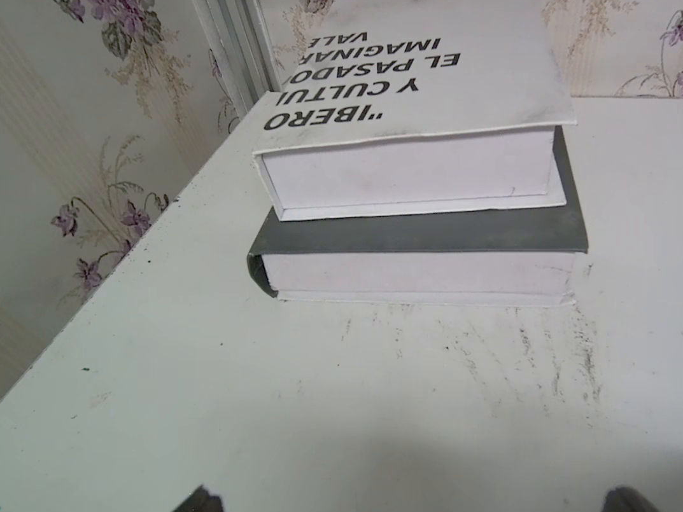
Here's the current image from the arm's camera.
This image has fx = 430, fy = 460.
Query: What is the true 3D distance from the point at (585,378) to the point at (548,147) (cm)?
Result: Approximately 10 centimetres
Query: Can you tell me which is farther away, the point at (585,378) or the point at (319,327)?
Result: The point at (319,327)
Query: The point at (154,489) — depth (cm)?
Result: Approximately 20 centimetres
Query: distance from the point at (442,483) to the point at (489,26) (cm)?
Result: Approximately 25 centimetres
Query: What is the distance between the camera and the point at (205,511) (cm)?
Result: Approximately 9 centimetres
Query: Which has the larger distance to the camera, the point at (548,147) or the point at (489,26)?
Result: The point at (489,26)
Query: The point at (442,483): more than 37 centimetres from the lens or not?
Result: No
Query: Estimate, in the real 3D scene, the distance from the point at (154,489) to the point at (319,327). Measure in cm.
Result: Approximately 10 centimetres
